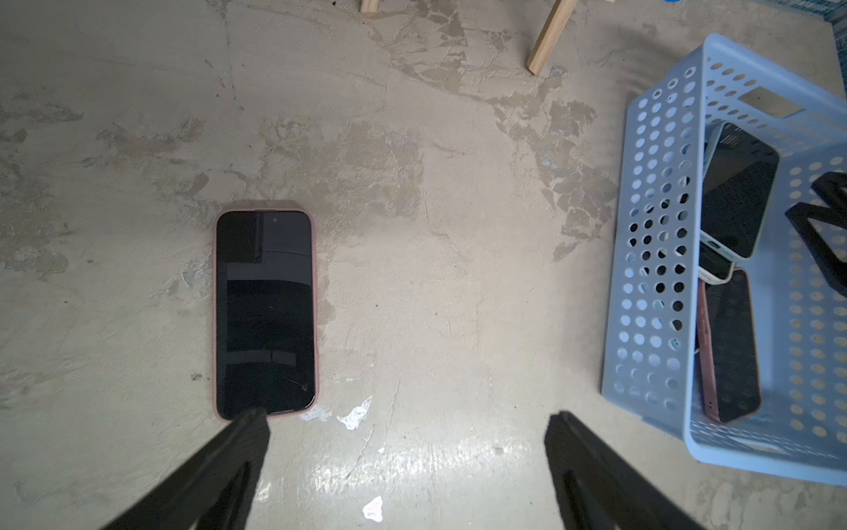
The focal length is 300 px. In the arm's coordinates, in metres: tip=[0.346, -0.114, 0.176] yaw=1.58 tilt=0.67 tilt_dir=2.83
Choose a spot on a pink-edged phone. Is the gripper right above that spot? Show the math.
Pink-edged phone: at (266, 312)
Where the gripper would land: (365, 355)
Error right in the picture ≈ -0.075 m
Error up in the picture ≈ 0.033 m
Picture right, in the arm's axes = (cos(yaw), sin(yaw)) = (cos(1.58), sin(1.58)) = (-0.009, 1.000)
Picture up, in the arm's axes = (-sin(yaw), cos(yaw)) = (-1.000, -0.009)
Move = error right × picture right + error up × picture up = -0.075 × (-0.009, 1.000) + 0.033 × (-1.000, -0.009) = (-0.032, -0.075) m
New position = tip + move = (0.346, -0.114) + (-0.032, -0.075) = (0.314, -0.189) m
Distance to move = √((-0.032)² + (-0.075)²) = 0.082 m
Lined up (within 0.02 m)? 0.082 ≥ 0.02, so no
